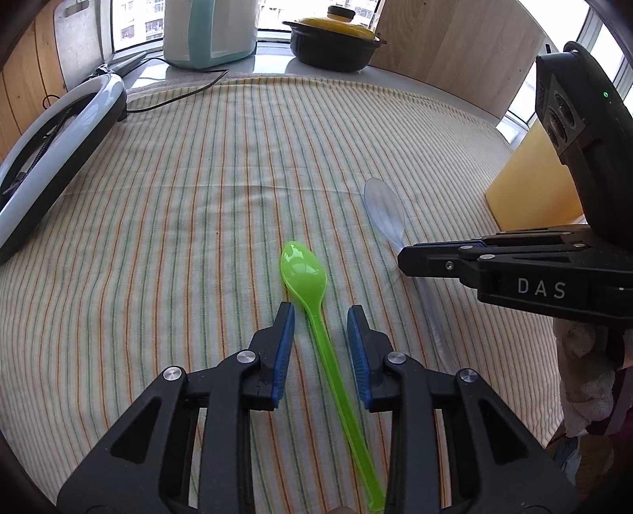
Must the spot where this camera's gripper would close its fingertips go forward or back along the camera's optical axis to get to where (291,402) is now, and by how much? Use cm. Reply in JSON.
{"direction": "back", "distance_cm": 3.0}

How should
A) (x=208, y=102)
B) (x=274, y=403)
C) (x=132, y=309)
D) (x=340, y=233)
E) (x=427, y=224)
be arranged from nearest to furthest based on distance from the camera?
(x=274, y=403) → (x=132, y=309) → (x=340, y=233) → (x=427, y=224) → (x=208, y=102)

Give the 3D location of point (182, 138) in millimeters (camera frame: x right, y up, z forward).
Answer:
(-115, 96, 170)

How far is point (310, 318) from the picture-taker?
0.12m

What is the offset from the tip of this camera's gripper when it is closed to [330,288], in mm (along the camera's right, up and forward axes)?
(7, 14, 5)

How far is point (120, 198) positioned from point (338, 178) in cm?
16.7

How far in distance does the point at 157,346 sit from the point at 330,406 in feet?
0.30

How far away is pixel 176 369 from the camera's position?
0.215ft

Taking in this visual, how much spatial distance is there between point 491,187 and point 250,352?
0.921ft

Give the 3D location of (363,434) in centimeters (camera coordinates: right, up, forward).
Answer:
(2.4, -9.4, 9.8)

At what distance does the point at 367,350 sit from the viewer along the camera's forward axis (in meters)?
0.08

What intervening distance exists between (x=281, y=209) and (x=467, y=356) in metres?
0.16

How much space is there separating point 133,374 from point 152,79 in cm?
37.7

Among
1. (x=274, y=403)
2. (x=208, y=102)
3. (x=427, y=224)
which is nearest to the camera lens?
(x=274, y=403)

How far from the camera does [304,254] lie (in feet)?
0.44

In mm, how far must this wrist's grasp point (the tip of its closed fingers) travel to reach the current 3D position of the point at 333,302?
11

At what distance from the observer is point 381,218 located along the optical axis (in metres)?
0.17

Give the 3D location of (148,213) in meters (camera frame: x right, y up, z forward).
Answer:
(-0.110, 0.025, 0.130)

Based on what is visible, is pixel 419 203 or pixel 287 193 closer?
pixel 287 193

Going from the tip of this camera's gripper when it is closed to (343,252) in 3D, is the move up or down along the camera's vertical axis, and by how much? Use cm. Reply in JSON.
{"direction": "up", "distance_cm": 3.4}

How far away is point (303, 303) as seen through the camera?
0.12 m

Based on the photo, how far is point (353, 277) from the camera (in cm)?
14.2

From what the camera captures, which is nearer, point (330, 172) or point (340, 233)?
point (340, 233)

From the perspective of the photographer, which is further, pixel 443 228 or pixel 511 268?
pixel 443 228

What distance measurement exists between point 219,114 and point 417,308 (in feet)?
0.77

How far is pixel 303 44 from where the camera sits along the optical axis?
0.945 feet

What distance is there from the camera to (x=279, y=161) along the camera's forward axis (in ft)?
0.58
